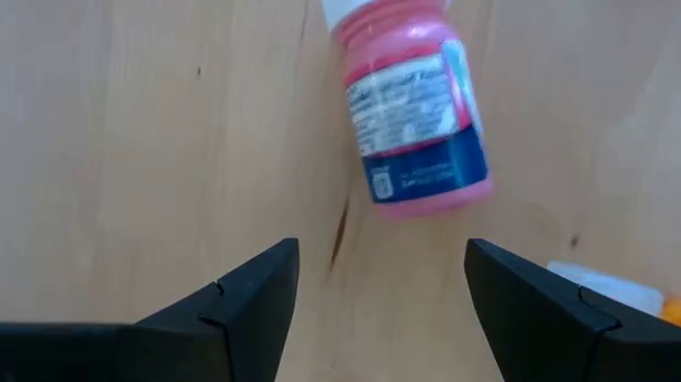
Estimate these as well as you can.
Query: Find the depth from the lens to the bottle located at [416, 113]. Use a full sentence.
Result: The bottle located at [416, 113] appears at a camera distance of 10.1 cm.
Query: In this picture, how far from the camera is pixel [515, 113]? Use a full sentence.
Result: The estimated depth of pixel [515, 113] from the camera is 13.6 cm.
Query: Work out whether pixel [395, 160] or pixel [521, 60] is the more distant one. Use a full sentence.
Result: Of pixel [395, 160] and pixel [521, 60], the more distant from the viewpoint is pixel [521, 60].
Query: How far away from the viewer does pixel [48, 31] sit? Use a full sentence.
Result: In this image, the depth of pixel [48, 31] is roughly 13.8 cm.
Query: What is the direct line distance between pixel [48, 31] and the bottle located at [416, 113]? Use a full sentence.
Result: From pixel [48, 31] to the bottle located at [416, 113] it is 14.6 cm.
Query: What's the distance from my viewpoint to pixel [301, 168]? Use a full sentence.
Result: From the lens, pixel [301, 168] is about 13.9 cm away.
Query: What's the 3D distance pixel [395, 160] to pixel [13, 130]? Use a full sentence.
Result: From pixel [395, 160] to pixel [13, 130] it is 15.1 cm.
